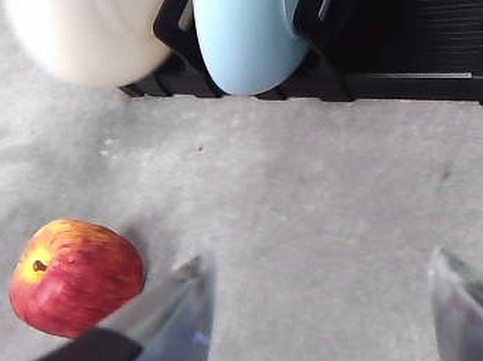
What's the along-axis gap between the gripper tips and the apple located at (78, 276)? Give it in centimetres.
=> 21 centimetres forward.
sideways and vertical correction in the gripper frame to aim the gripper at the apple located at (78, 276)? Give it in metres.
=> It's 0.15 metres left and 0.14 metres down in the gripper's frame.
